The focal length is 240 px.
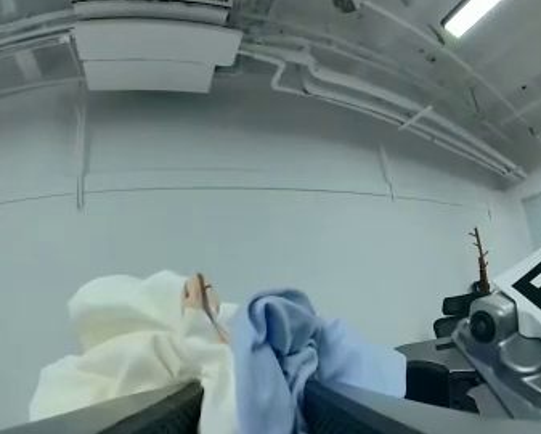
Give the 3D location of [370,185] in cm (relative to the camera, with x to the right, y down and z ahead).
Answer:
(91.9, -30.7, 222.6)

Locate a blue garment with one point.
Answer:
[283, 388]

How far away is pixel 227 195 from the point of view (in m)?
1.66

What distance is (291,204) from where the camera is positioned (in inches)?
71.92

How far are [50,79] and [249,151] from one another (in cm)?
167.7

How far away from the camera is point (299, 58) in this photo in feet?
5.22

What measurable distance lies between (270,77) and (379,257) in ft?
6.24

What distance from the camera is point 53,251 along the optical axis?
1119mm

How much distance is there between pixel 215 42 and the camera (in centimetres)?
134.6

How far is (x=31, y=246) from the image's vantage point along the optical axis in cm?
107.0

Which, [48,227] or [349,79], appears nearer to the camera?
[48,227]

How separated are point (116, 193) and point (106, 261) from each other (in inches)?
17.39

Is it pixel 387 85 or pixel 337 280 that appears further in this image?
pixel 387 85

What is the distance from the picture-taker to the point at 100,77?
4.343ft

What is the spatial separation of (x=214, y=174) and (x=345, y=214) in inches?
42.75

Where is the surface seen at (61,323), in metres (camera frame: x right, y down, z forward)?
(-1.184, 0.559, 0.997)

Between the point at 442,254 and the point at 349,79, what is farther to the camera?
the point at 442,254

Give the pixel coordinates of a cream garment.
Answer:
(132, 336)

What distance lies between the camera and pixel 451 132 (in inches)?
95.23
